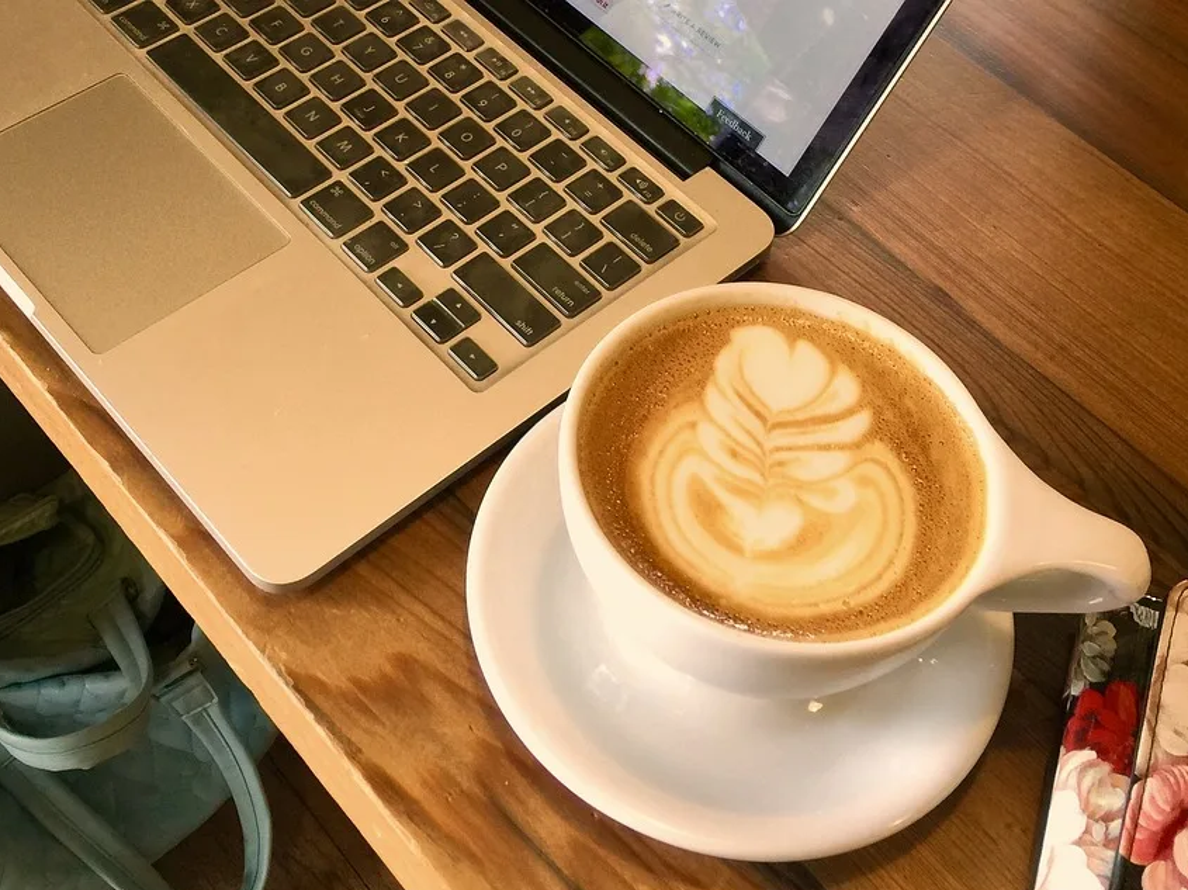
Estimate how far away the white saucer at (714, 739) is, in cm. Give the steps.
Edge pixels: (474, 525), (984, 754)
Real size ≈ 18.8 cm
Size in pixels = sqrt((984 - 474)^2 + (754 - 525)^2) = 559 px
Focal length ≈ 1060 px
Depth = focal length * real size / size in pixels = 1060 * 18.8 / 559 = 35.6 cm
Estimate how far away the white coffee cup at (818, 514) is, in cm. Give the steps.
Edge pixels: (570, 540), (1143, 543)
Real size ≈ 17.3 cm
Size in pixels = sqrt((1143 - 570)^2 + (543 - 540)^2) = 573 px
Depth = focal length * real size / size in pixels = 1060 * 17.3 / 573 = 32.0 cm
